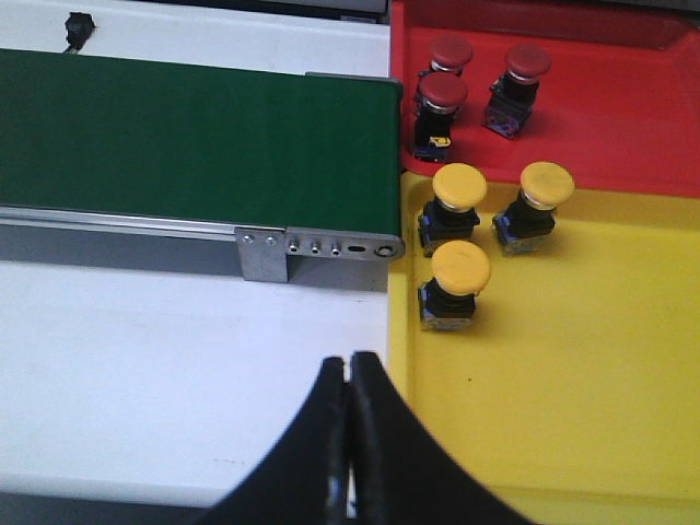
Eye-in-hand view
Guess how far the yellow tray at (591, 371) is from the lens.
about 383 mm

Estimate how far from the lens the red tray at (613, 121) is.
about 524 mm

How far away from the viewer does the point at (282, 44) sit?
about 563 mm

distance camera the point at (119, 279)
about 405 mm

Camera distance of the point at (343, 94)?
about 425 mm

distance camera the point at (47, 321)
about 384 mm

Give me the range from the camera to the point at (154, 221).
about 353 mm

Given the point at (61, 328) and the point at (339, 431), return the one closer to the camera.
the point at (339, 431)

